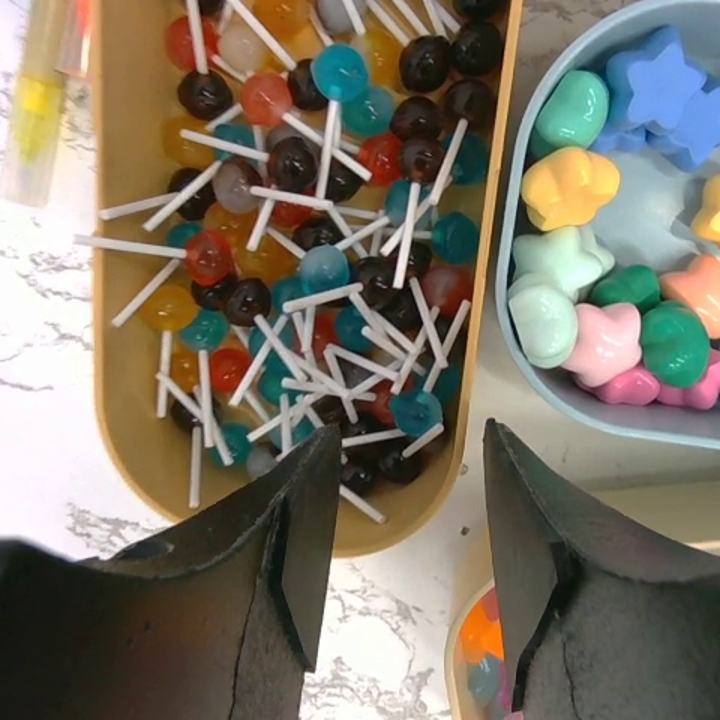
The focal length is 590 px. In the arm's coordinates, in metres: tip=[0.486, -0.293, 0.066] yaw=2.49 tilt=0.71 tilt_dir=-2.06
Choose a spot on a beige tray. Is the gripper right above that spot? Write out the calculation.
Beige tray: at (135, 78)
Going straight down, the gripper lands at: (420, 414)
Offset right in the image ≈ -0.075 m
Offset up in the image ≈ 0.091 m
Image right, in the arm's axes = (cos(yaw), sin(yaw)) = (cos(2.49), sin(2.49)) = (-0.795, 0.606)
Image up, in the arm's axes = (-sin(yaw), cos(yaw)) = (-0.606, -0.795)
Move = offset right × image right + offset up × image up = -0.075 × (-0.795, 0.606) + 0.091 × (-0.606, -0.795) = (0.004, -0.118) m
Target = tip + move = (0.486, -0.293) + (0.004, -0.118) = (0.490, -0.411) m
Distance to move = √(0.004² + (-0.118)²) = 0.118 m
Lined up (within 0.02 m)? 0.118 ≥ 0.02, so no
